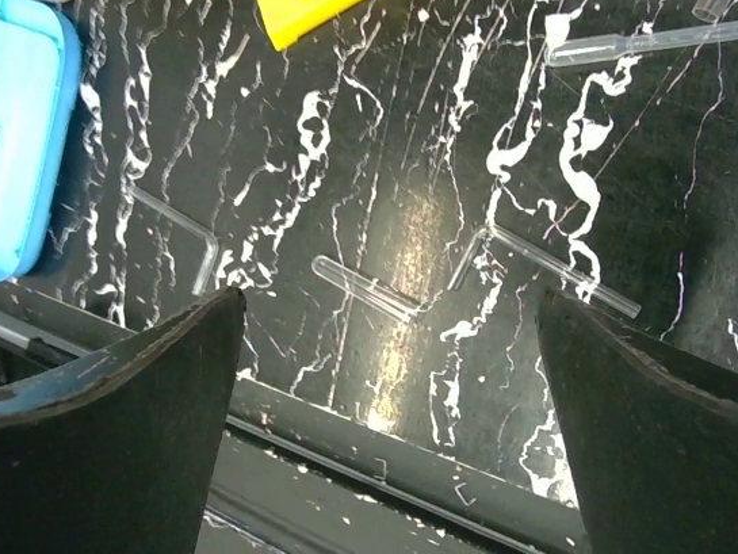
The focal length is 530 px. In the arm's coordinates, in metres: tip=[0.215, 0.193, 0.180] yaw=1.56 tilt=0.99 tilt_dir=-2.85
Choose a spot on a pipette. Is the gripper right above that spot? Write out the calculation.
Pipette: pixel (604, 46)
Going straight down, the gripper lands at: (518, 282)
Offset right in the image: about 0.050 m
Offset up in the image: about 0.125 m
Image right, in the arm's axes = (cos(yaw), sin(yaw)) = (cos(1.56), sin(1.56)) = (0.011, 1.000)
Image up, in the arm's axes = (-sin(yaw), cos(yaw)) = (-1.000, 0.011)
Move = offset right * image right + offset up * image up = 0.050 * (0.011, 1.000) + 0.125 * (-1.000, 0.011) = (-0.124, 0.051) m
Goal = tip + move = (0.215, 0.193) + (-0.124, 0.051) = (0.091, 0.244) m
Distance to move = sqrt((-0.124)^2 + 0.051^2) = 0.134 m
Lined up (within 0.02 m)? 0.134 >= 0.02, so no
